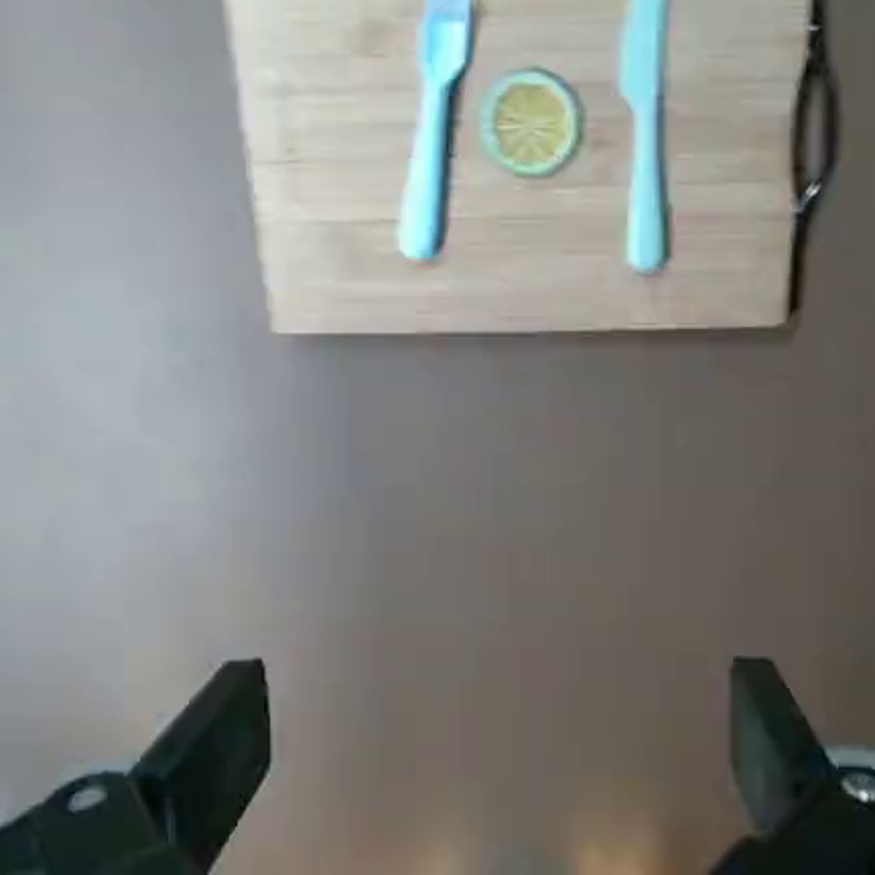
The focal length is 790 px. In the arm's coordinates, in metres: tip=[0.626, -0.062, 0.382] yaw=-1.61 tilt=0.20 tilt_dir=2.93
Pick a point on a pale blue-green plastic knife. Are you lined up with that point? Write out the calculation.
Pale blue-green plastic knife: pixel (648, 11)
Where the gripper would land: (558, 297)
Error right in the image ≈ 0.051 m
Error up in the image ≈ 0.167 m
Image right, in the arm's axes = (cos(yaw), sin(yaw)) = (cos(-1.61), sin(-1.61)) = (-0.039, -0.999)
Image up, in the arm's axes = (-sin(yaw), cos(yaw)) = (0.999, -0.039)
Move = error right * image right + error up * image up = 0.051 * (-0.039, -0.999) + 0.167 * (0.999, -0.039) = (0.165, -0.057) m
New position = tip + move = (0.626, -0.062) + (0.165, -0.057) = (0.791, -0.119) m
Length of the move = sqrt(0.165^2 + (-0.057)^2) = 0.175 m
Lined up (within 0.02 m)? 0.175 >= 0.02, so no
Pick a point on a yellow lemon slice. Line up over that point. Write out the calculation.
Yellow lemon slice: pixel (530, 108)
Where the gripper would land: (558, 297)
Error right in the image ≈ -0.016 m
Error up in the image ≈ 0.114 m
Image right, in the arm's axes = (cos(yaw), sin(yaw)) = (cos(-1.61), sin(-1.61)) = (-0.039, -0.999)
Image up, in the arm's axes = (-sin(yaw), cos(yaw)) = (0.999, -0.039)
Move = error right * image right + error up * image up = -0.016 * (-0.039, -0.999) + 0.114 * (0.999, -0.039) = (0.115, 0.012) m
New position = tip + move = (0.626, -0.062) + (0.115, 0.012) = (0.741, -0.050) m
Length of the move = sqrt(0.115^2 + 0.012^2) = 0.116 m
Lined up already (within 0.02 m)? 0.116 >= 0.02, so no
